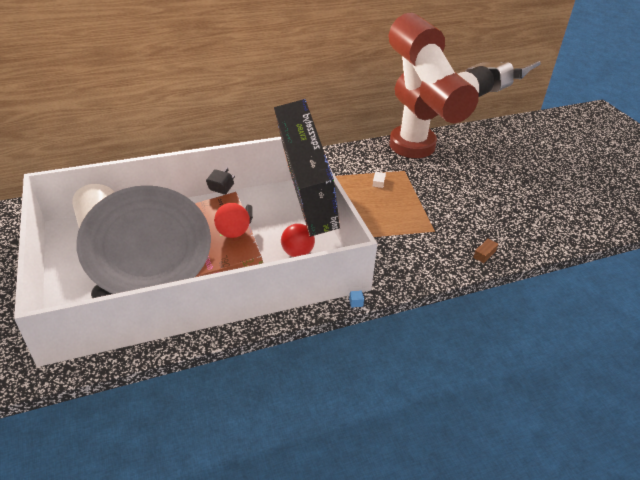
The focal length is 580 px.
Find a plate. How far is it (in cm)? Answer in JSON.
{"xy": [143, 239], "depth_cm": 106.4}
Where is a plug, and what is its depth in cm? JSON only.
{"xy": [220, 181], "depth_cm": 117.2}
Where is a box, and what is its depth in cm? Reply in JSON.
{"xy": [308, 167], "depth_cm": 102.0}
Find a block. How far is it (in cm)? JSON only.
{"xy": [485, 251], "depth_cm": 118.1}
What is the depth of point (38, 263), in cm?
108.3
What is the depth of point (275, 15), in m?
1.50
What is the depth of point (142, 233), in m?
1.07
